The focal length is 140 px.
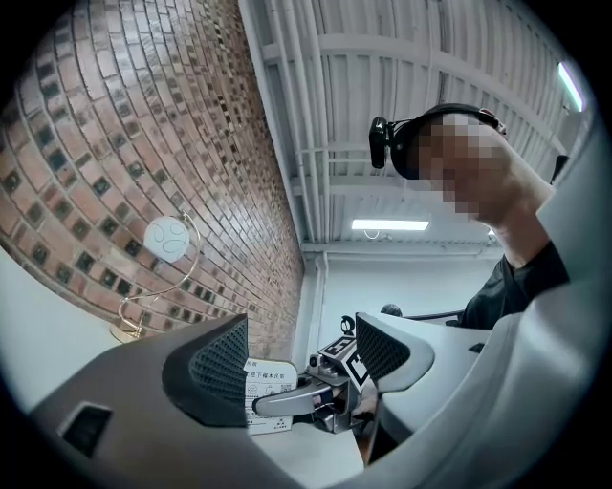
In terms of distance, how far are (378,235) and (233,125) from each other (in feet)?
9.81

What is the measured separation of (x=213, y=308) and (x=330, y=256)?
2.45m

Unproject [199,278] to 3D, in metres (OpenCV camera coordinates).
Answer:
(-0.461, 0.170, 0.565)

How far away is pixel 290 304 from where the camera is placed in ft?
7.00

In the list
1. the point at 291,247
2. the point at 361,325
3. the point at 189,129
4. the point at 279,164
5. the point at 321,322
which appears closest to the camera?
the point at 361,325

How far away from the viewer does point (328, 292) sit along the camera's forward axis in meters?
2.80

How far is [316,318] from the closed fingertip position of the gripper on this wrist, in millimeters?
2701

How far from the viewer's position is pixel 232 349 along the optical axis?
0.212 ft

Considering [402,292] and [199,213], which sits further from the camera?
[402,292]

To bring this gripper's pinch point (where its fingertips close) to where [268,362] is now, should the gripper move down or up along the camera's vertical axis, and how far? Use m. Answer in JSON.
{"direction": "down", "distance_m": 0.121}

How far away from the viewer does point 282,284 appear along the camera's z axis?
1767mm

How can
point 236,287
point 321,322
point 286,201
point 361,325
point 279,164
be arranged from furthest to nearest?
1. point 321,322
2. point 286,201
3. point 279,164
4. point 236,287
5. point 361,325

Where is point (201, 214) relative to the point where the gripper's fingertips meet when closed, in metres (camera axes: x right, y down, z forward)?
(-0.458, -0.173, 0.459)

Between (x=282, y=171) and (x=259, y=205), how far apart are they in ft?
2.31

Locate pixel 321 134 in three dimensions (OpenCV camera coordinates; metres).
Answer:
(0.206, -1.093, 1.275)

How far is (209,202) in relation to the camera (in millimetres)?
615

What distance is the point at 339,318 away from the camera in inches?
97.76

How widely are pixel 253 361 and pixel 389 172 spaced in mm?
2493

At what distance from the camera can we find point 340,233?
3.10 m

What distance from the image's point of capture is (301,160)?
4.984 ft

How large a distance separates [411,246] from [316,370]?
345.7cm

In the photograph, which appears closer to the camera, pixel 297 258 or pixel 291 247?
pixel 291 247

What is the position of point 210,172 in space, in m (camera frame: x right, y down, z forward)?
(-0.437, -0.331, 0.593)

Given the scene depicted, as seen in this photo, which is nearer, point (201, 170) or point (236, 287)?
point (201, 170)

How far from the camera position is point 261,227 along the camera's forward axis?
1173 millimetres

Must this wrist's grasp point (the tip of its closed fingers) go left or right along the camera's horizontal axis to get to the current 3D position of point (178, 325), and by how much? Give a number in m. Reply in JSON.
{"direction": "left", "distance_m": 0.503}

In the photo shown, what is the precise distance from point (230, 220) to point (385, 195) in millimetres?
2076
